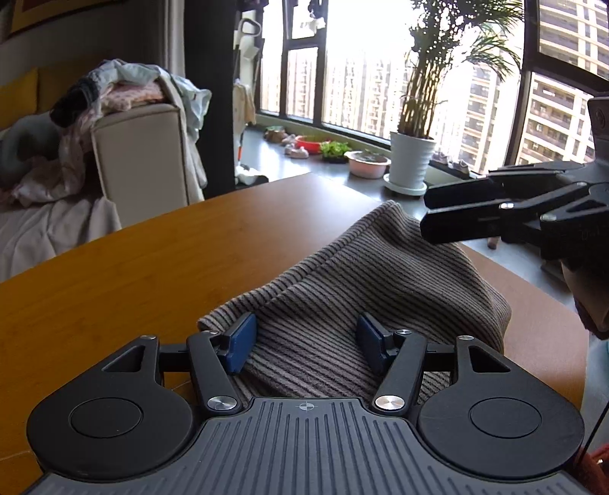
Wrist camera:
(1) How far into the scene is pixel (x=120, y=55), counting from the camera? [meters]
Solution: approx. 0.914 m
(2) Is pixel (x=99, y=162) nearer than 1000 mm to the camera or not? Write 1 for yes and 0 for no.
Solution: 1
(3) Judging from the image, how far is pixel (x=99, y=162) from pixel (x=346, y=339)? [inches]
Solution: approx. 27.8 in
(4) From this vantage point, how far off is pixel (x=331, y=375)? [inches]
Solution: approx. 5.0 in
